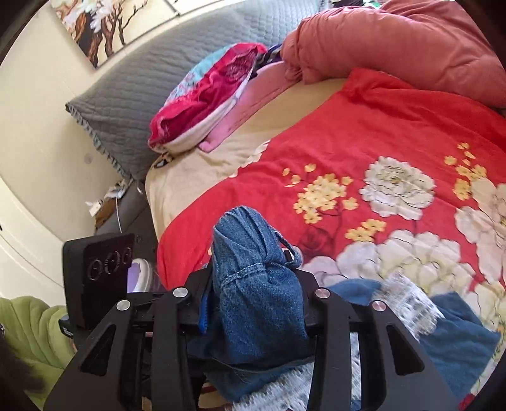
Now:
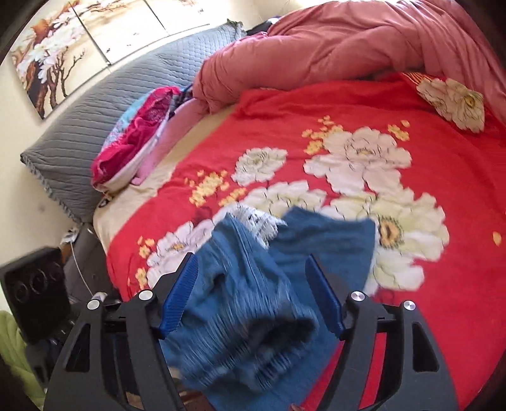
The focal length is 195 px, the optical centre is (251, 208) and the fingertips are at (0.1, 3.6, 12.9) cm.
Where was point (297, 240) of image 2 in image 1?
[446, 340]
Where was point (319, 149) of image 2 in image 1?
[468, 196]
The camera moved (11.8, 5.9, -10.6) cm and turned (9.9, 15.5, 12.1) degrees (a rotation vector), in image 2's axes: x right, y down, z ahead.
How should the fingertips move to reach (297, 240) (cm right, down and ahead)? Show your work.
In image 1: (446, 340)
Lens distortion: too large to triangulate
Depth by eye ≈ 19.2 cm
Right of the camera ≈ 4.7 cm
Down from the camera ≈ 3.2 cm
Offset = (right, down, depth) - fingertips = (4.7, 3.2, 19.2) - (0.1, 3.6, 12.9) = (4.6, -0.4, 6.3) cm
If I closed now, would that point be between the fingertips? no
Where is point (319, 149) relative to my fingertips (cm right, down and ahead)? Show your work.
In image 1: (468, 196)
Lens distortion: too large to triangulate
Depth by eye ≈ 31.1 cm
Right of the camera ≈ 11.9 cm
Down from the camera ≈ -10.2 cm
Offset = (right, down, depth) - fingertips = (11.9, -10.2, 31.1) - (0.1, 3.6, 12.9) = (11.8, -13.8, 18.2) cm
If I closed now, would that point be between the fingertips? no
